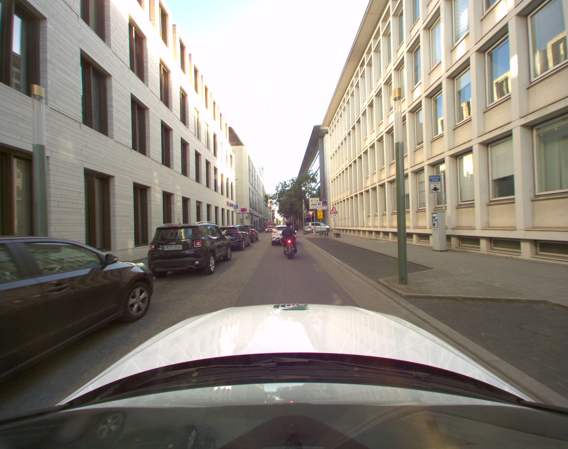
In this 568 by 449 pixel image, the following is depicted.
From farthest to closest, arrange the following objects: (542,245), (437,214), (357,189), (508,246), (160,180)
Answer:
1. (357,189)
2. (160,180)
3. (437,214)
4. (508,246)
5. (542,245)

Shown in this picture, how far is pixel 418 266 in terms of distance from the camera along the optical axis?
22.5 ft

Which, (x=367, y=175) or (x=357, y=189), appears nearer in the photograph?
(x=367, y=175)

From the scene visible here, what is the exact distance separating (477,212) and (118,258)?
1031 cm

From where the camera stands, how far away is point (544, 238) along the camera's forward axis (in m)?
5.67

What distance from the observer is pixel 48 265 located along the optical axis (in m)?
2.40

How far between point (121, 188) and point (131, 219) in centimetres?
140

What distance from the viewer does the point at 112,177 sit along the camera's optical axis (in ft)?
28.6

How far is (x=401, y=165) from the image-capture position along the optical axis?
4.83m

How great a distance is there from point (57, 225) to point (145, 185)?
15.2 feet

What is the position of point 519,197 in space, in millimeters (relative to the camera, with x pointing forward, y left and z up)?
(6265, -6810, 735)

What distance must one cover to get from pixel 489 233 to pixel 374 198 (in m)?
9.51

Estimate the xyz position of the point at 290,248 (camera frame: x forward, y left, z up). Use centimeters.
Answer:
(917, -10, -109)

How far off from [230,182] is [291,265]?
23009 mm

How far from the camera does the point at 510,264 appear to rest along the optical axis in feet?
19.3

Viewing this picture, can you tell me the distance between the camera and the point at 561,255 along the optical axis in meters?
5.55

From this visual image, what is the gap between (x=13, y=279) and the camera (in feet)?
6.83

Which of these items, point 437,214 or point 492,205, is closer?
point 492,205

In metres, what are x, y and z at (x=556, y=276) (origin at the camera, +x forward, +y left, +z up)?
(4.68, -5.92, -1.15)

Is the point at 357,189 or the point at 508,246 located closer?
the point at 508,246

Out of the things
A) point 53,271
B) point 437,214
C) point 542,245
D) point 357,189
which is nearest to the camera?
point 53,271

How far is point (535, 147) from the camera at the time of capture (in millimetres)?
6115

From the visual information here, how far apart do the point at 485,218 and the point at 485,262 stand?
6.96ft
